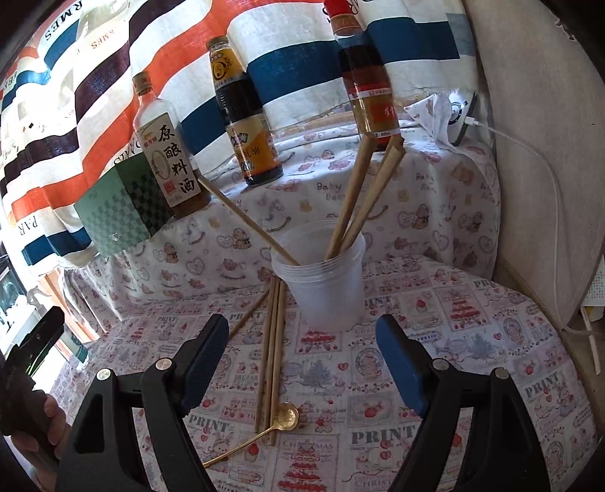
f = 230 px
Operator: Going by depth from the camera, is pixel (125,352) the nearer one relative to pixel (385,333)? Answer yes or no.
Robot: No
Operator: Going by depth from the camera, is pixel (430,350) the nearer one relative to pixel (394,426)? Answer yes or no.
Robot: No
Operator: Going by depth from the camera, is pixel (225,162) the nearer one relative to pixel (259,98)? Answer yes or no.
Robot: No
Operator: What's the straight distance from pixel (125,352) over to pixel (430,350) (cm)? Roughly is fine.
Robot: 48cm
